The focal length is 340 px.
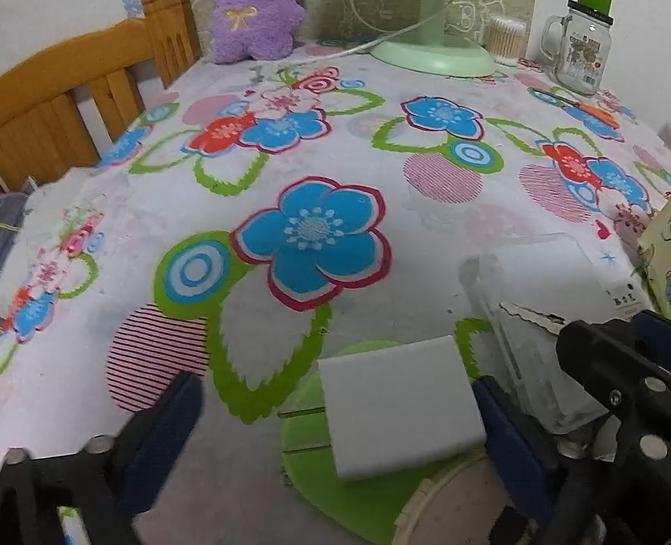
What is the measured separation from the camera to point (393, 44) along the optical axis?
36.1cm

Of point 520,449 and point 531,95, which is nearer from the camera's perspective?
point 520,449

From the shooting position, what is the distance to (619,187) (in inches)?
8.37

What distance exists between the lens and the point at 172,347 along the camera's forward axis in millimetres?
143

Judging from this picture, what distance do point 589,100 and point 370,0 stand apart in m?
0.361

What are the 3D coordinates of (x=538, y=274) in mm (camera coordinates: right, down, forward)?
(85, 0, 125)

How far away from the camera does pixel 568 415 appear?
0.295 ft

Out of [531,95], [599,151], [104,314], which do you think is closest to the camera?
[104,314]

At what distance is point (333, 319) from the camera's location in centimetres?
15.0

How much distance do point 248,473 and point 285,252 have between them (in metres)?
0.108

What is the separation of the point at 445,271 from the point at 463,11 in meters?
0.507

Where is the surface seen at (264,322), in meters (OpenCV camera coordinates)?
(-0.032, 0.022, 0.150)

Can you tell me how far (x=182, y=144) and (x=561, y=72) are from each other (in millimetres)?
502

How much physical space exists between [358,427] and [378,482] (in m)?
0.032

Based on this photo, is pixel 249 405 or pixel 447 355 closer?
pixel 447 355

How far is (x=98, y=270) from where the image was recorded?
0.174 meters

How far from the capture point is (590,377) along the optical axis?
7.8 cm

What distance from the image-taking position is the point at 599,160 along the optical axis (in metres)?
0.238

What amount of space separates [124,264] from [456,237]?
0.192 metres

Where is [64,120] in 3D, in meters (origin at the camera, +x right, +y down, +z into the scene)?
(-0.557, -0.318, 0.485)

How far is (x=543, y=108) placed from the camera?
29.8 cm

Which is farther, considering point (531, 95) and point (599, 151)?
point (531, 95)

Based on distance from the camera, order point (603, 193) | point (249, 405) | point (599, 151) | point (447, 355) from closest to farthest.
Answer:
point (447, 355)
point (249, 405)
point (603, 193)
point (599, 151)
